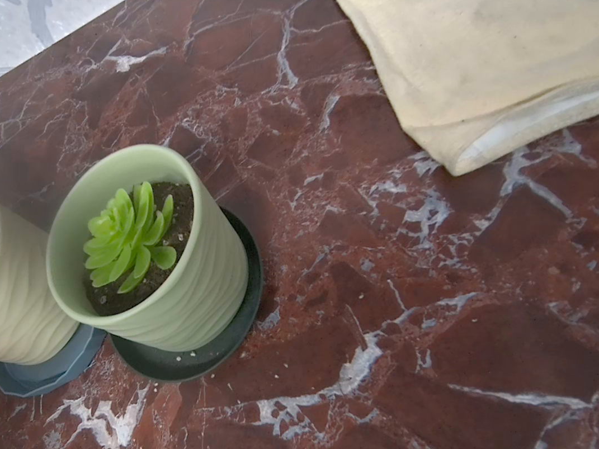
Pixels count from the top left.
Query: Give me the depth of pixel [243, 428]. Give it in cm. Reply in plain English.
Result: 23.0 centimetres, roughly.
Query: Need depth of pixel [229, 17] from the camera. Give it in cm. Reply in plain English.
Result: Pixel [229, 17] sits about 39.0 centimetres away.
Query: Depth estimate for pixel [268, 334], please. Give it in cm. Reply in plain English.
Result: 25.2 centimetres or so.
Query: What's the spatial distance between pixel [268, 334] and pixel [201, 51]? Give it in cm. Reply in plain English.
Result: Roughly 27.4 centimetres.
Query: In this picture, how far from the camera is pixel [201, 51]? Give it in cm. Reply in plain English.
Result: Maybe 38.1 centimetres.
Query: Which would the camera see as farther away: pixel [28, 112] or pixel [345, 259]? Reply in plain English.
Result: Pixel [28, 112] is farther.
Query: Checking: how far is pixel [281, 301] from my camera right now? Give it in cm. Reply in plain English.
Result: The depth is 26.0 centimetres.
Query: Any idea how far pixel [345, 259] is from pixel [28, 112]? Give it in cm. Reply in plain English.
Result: About 41.6 centimetres apart.
